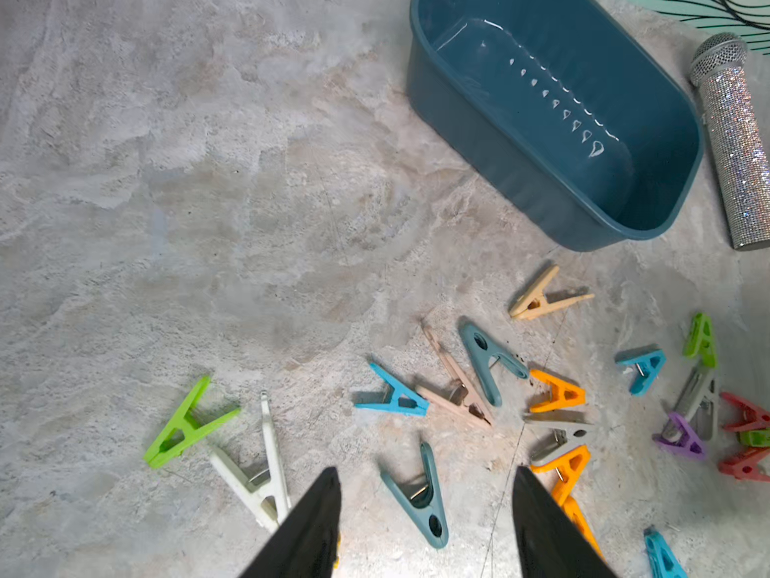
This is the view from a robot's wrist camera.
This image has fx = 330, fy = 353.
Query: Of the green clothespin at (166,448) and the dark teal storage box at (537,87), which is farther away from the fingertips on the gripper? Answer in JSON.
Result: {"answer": "dark teal storage box"}
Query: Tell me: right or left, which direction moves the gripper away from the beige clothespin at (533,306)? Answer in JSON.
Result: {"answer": "left"}
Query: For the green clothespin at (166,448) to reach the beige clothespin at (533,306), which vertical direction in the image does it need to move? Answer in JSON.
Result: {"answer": "up"}
